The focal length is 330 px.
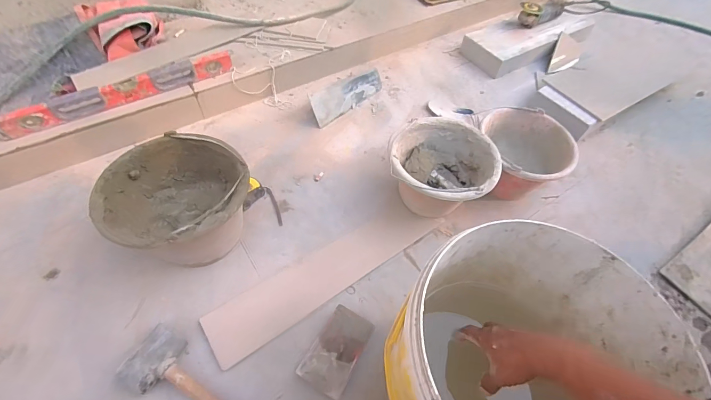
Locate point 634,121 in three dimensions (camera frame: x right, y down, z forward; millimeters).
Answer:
(903, -254, 1066)

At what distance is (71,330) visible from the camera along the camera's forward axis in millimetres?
657

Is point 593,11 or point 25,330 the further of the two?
point 593,11

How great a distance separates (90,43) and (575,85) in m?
1.597

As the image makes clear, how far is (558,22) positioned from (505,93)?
44.7 centimetres

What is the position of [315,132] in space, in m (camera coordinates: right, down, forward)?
(-0.120, -0.203, 0.994)

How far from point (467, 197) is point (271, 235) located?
1.518ft

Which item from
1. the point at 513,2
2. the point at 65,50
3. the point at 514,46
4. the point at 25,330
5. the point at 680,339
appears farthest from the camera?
the point at 513,2

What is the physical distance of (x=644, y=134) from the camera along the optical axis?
1040mm

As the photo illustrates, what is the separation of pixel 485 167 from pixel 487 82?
561 mm

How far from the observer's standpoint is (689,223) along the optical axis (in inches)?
33.26

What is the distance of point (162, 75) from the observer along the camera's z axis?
2.948ft

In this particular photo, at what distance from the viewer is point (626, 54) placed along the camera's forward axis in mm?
1233

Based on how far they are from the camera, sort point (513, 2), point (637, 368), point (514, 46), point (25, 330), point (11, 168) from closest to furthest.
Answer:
1. point (637, 368)
2. point (25, 330)
3. point (11, 168)
4. point (514, 46)
5. point (513, 2)

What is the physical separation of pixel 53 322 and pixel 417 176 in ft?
2.725

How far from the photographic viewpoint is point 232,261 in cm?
76.4

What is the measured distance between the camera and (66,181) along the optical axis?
0.834m

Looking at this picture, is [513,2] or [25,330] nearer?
[25,330]

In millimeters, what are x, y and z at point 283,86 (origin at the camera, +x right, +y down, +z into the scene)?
(-234, -370, 1076)

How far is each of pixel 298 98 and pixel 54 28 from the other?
0.735 metres

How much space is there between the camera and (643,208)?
887mm

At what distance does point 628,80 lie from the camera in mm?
1127

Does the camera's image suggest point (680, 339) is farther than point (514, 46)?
No
